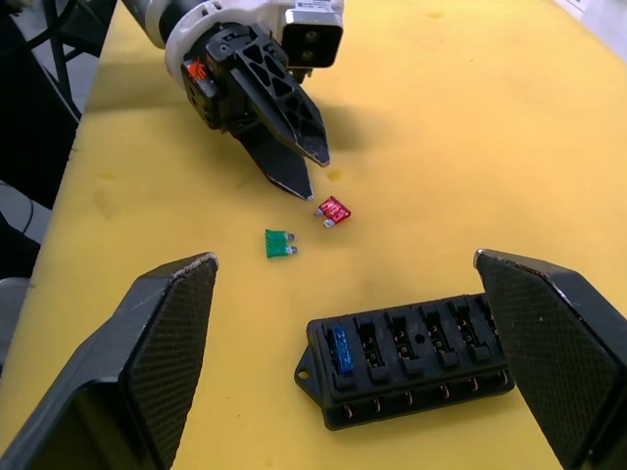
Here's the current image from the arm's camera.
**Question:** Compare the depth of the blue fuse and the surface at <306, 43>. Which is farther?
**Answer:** Measured from the camera, the farther of the blue fuse and the surface at <306, 43> is the surface at <306, 43>.

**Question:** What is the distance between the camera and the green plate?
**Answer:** I don't see any green plate in this image.

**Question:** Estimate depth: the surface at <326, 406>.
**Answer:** From the viewpoint of this photo, the surface at <326, 406> is 0.171 m away.

